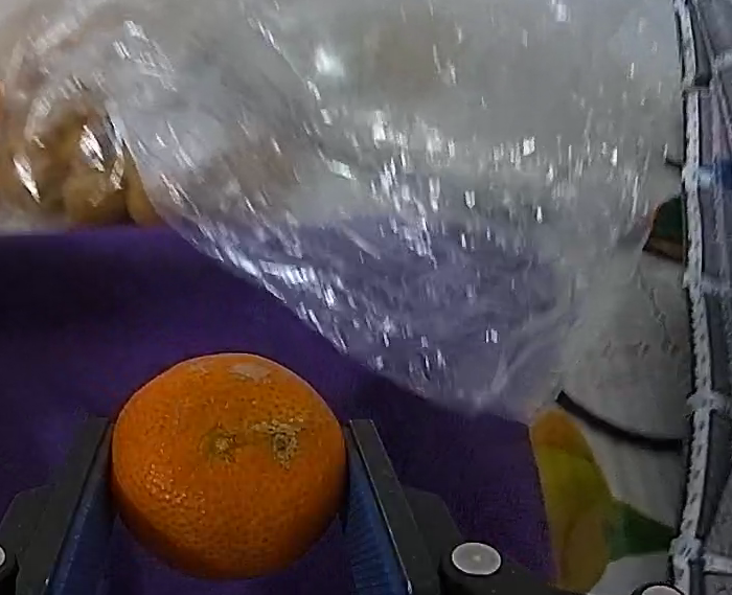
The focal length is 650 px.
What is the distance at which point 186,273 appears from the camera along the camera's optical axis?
0.179 metres

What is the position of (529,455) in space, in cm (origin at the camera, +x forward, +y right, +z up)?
(14.5, 3.9, -3.6)

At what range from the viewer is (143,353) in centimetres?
18.4

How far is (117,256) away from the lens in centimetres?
17.8

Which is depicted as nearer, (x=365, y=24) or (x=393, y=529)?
(x=393, y=529)

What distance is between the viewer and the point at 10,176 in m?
0.221

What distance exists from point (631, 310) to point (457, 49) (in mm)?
113

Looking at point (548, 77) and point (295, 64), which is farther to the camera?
point (295, 64)

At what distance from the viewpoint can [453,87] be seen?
0.178m

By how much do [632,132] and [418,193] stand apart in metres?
0.064

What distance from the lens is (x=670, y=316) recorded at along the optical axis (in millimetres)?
222

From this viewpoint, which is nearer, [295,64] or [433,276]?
[433,276]

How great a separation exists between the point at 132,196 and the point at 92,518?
0.504 ft

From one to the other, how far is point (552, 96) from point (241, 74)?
0.314ft

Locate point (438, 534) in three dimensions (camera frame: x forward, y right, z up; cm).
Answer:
(8.7, 1.1, -3.3)

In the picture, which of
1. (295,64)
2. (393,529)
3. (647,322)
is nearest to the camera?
(393,529)

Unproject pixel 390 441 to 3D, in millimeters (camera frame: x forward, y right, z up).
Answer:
(154, 7, -35)

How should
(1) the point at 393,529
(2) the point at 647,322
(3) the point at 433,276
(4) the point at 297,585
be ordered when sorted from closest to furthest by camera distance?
(1) the point at 393,529 < (4) the point at 297,585 < (3) the point at 433,276 < (2) the point at 647,322

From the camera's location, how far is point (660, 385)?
204mm

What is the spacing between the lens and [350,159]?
186 mm

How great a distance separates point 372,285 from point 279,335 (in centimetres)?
2.9

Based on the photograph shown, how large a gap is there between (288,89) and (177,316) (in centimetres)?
7.7

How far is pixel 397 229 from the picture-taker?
176 millimetres
